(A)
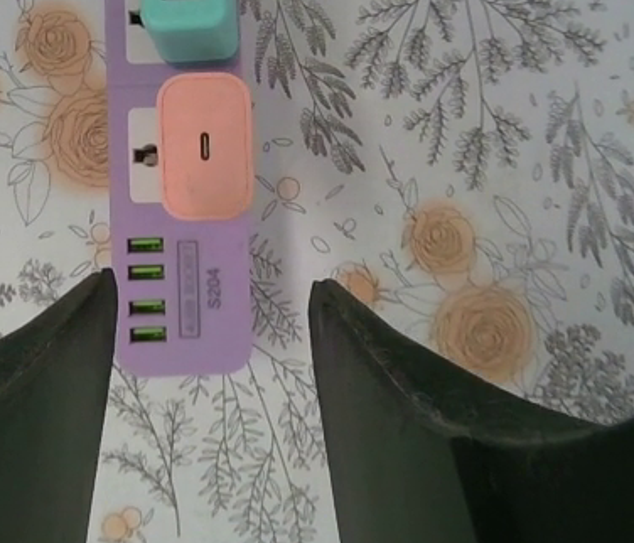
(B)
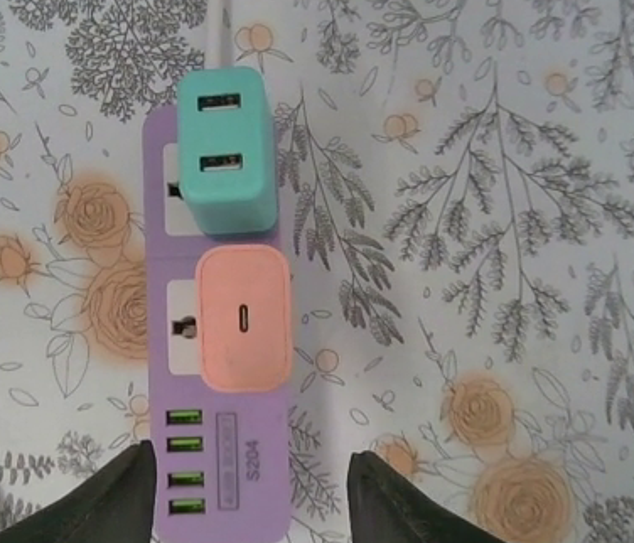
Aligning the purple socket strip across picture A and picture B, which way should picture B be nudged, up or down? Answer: Up
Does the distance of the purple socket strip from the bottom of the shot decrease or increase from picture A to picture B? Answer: Decrease
